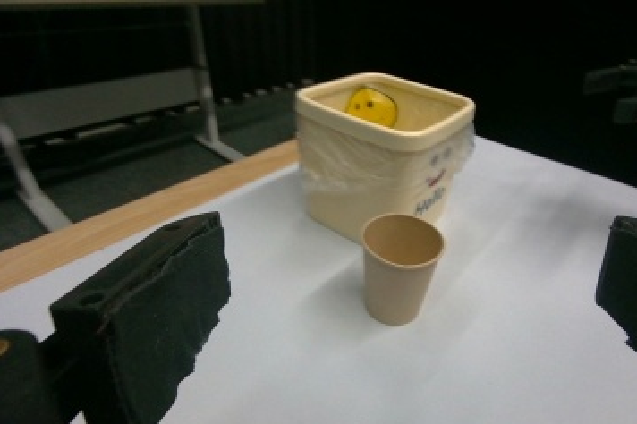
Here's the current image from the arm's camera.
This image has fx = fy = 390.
* **the cup max extent:** 10.0 centimeters.
* **the cup width across:** 5.6 centimeters.
* **depth of the cup:** 30.4 centimeters.
